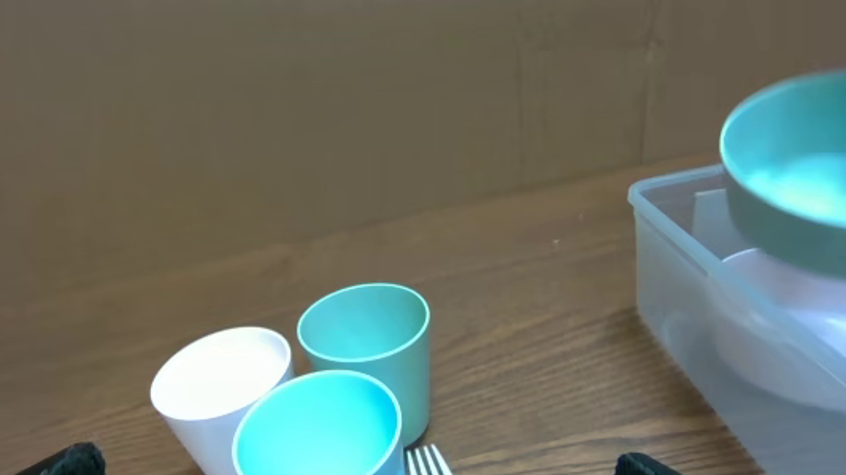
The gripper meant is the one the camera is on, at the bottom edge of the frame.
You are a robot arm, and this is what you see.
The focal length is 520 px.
Q1. To center the gripper on the teal bowl at 796,127, go left or right?
A1. Confirmed: right.

Q2. Distance from the jaw tips to the cup at 210,382 along the approach axis? A rough figure will do.
A2. 174 mm more.

Q3. fingertips to the teal bowl at 796,127, forward component along the approach axis only? A rough figure will do.
A3. Around 204 mm forward.

